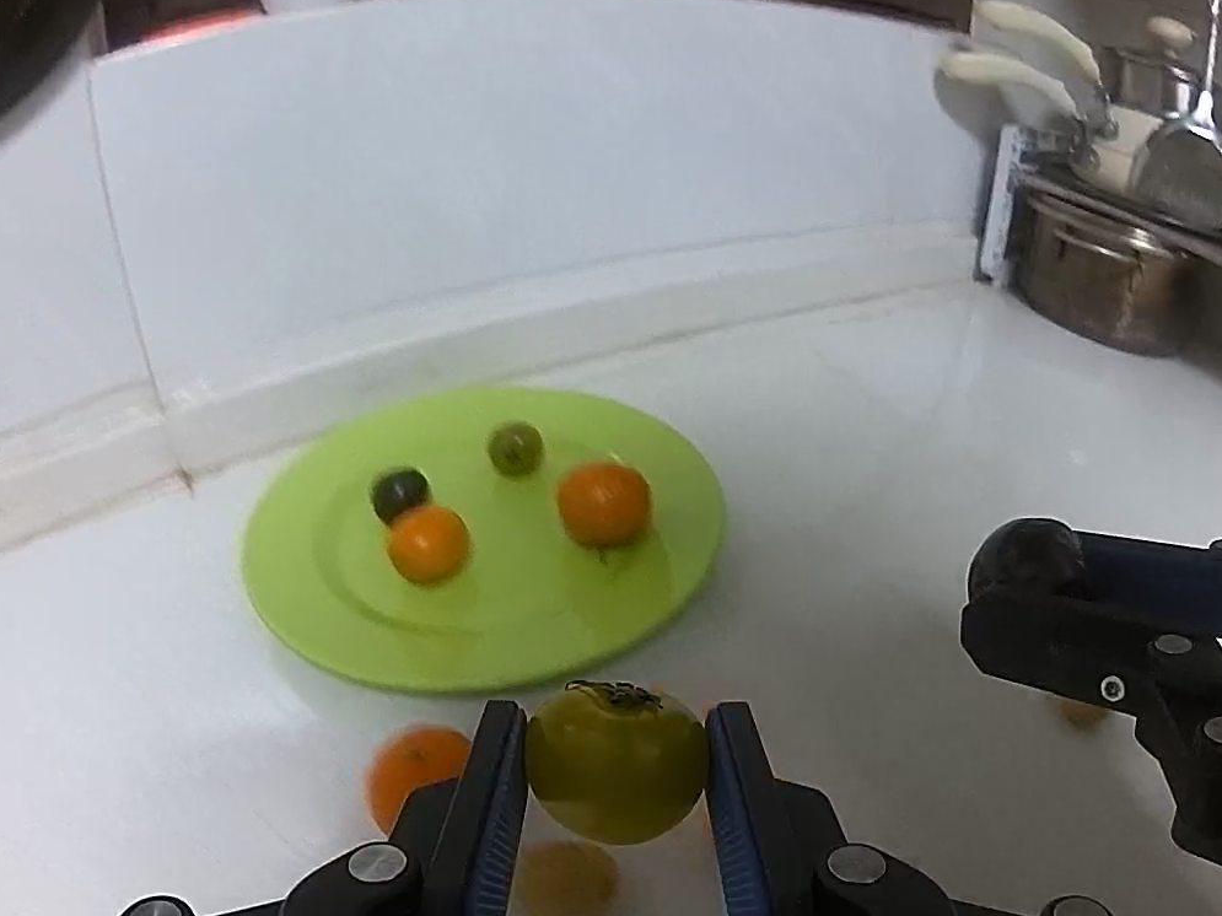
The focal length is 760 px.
In a photo editor, should I drag the orange @ (429, 537) left or right to bring it horizontally closer to the green tomato @ (613, 753)? Answer: right
If columns are counted from the image's right edge, is the orange @ (429, 537)'s column number minus the green tomato @ (613, 753)'s negative or positive? Answer: positive
For the orange @ (429, 537) and the green tomato @ (613, 753) to be equally far from the camera by moving only the green tomato @ (613, 753), should the green tomato @ (613, 753) go away from the camera or toward the camera? Answer: away from the camera
